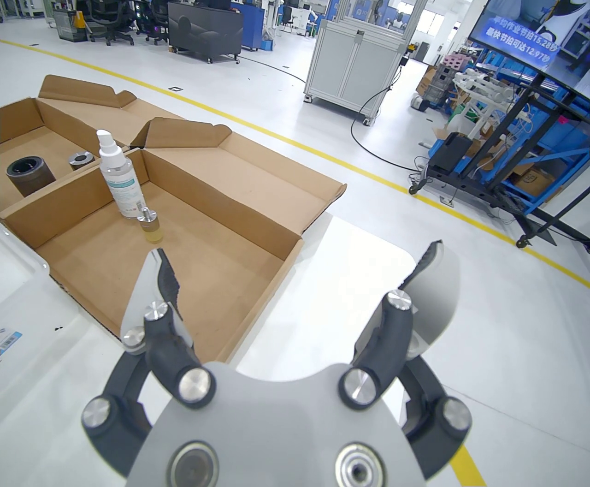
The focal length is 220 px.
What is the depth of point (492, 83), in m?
1.504
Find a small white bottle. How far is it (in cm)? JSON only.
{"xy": [117, 169], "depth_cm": 29.2}
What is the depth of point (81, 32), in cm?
268.8
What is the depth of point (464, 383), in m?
0.860
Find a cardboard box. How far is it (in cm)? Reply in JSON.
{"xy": [54, 126], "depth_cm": 43.8}
